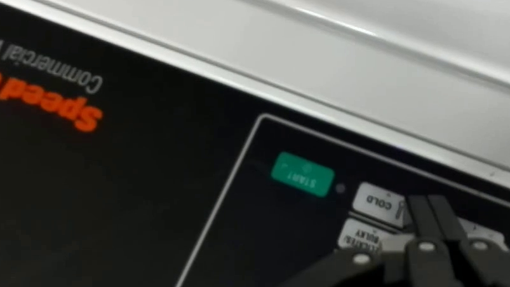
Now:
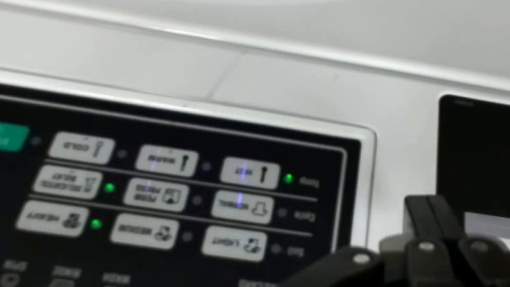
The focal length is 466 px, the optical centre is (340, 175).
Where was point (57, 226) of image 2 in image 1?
out of view
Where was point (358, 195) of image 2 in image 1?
out of view
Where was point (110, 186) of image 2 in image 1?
hidden
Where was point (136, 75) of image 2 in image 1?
[438, 124]
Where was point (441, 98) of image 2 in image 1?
out of view
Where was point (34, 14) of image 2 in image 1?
[337, 32]
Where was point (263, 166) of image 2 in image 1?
out of view
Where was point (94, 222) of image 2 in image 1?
out of view
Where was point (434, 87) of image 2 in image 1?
out of view
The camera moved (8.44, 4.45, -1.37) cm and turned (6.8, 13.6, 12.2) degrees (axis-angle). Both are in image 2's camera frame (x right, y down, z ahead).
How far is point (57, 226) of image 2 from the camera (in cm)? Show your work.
Same point in image 1: out of view, so can't triangulate
Depth by eye ≈ 17.3 cm
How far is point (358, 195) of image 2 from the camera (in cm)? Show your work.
Same point in image 1: out of view, so can't triangulate
Depth by eye ≈ 19.5 cm
